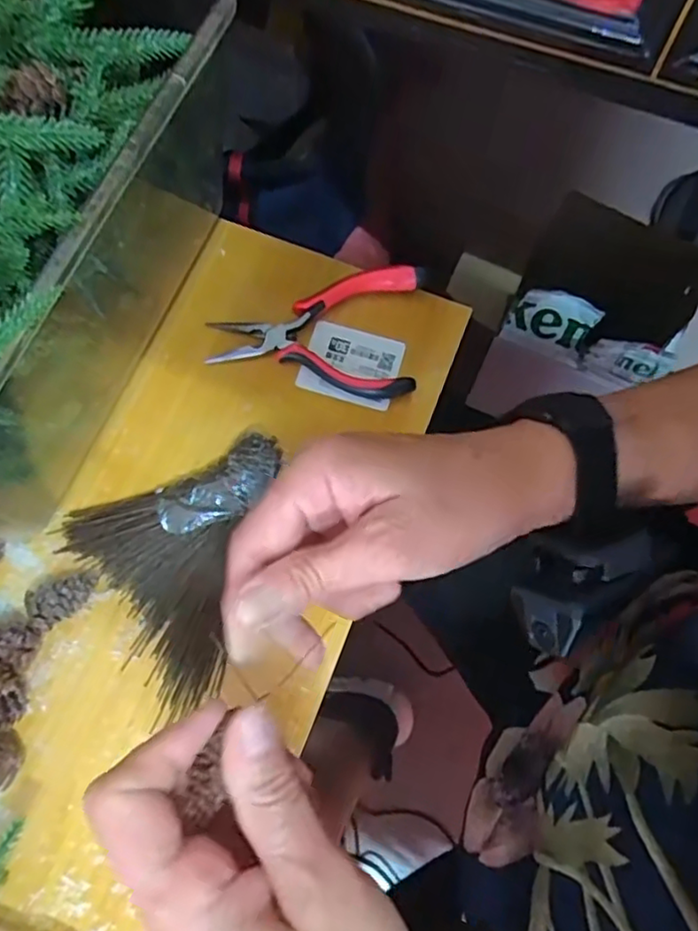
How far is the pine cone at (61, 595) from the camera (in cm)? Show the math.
Edge pixels: (27, 617), (96, 573)
True span across the view: about 4.4 cm
Apparent span = sqrt((96 - 27)^2 + (617 - 573)^2) = 82 px
Focal length: about 630 px
Depth = focal length * true span / apparent span = 630 * 4.4 / 82 = 33.8 cm
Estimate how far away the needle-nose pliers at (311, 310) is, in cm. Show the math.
Edge pixels: (206, 361), (419, 271)
True span across the view: about 14.4 cm
Apparent span = sqrt((419 - 206)^2 + (361 - 271)^2) = 231 px
Depth = focal length * true span / apparent span = 630 * 14.4 / 231 = 39.3 cm
